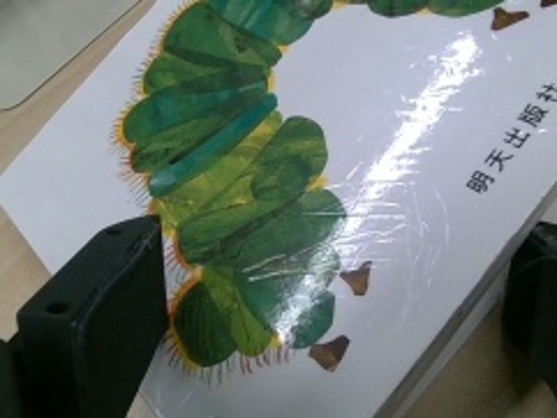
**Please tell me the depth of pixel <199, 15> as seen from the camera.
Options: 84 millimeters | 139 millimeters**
139 millimeters

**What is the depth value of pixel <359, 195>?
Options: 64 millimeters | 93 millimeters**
93 millimeters

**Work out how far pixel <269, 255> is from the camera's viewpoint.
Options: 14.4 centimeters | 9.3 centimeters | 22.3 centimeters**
9.3 centimeters

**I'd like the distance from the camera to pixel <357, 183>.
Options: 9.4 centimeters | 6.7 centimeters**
9.4 centimeters

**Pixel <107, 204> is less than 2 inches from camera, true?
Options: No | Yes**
No

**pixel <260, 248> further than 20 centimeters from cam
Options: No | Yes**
No

